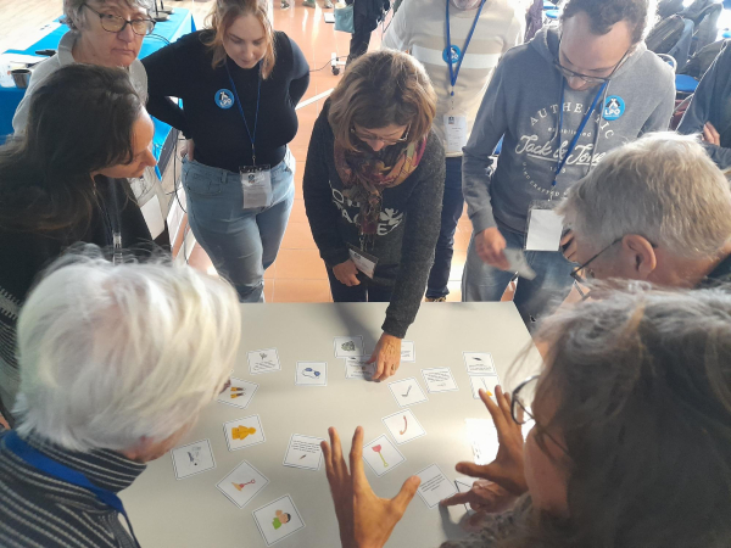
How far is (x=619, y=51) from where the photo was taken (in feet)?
4.91

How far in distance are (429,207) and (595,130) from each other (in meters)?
0.74

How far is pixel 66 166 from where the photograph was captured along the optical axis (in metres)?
1.18

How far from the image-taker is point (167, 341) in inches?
29.7

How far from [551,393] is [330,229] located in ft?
4.09

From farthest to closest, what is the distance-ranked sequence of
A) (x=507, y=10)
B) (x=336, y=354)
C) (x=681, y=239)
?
(x=507, y=10) > (x=336, y=354) > (x=681, y=239)

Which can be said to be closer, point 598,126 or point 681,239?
point 681,239

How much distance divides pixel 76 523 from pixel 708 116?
9.98 feet

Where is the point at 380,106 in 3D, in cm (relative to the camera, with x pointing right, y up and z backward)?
(4, 49, -131)

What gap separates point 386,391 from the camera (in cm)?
143

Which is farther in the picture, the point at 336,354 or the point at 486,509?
the point at 336,354

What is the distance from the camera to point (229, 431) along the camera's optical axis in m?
1.28

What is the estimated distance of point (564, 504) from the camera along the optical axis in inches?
25.0

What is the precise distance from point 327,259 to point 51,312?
1107 millimetres

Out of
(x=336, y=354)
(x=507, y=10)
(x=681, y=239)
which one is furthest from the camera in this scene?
(x=507, y=10)

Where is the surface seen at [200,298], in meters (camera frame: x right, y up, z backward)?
(-0.30, -0.05, -0.83)

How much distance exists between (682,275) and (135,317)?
1.19m

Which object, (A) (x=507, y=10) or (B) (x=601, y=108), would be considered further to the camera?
(A) (x=507, y=10)

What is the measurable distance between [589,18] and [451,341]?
3.77 feet

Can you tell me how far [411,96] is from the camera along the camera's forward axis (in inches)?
51.8

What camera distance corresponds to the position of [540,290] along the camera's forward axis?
6.61 feet

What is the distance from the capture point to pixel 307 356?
1.53 m

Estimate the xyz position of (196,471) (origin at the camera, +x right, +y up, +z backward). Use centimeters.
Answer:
(-44, -52, -119)
